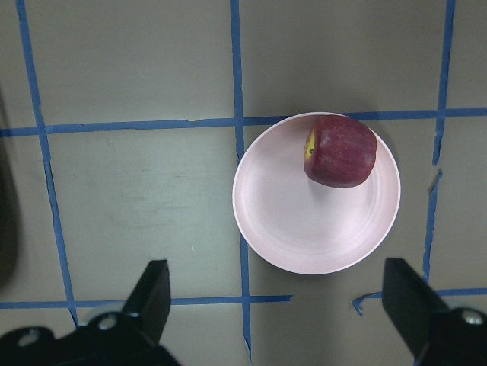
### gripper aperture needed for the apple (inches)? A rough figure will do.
3in.

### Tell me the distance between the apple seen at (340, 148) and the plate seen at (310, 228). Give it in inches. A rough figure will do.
5in.

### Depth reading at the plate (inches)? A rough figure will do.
18in.

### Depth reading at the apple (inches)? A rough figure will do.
14in.

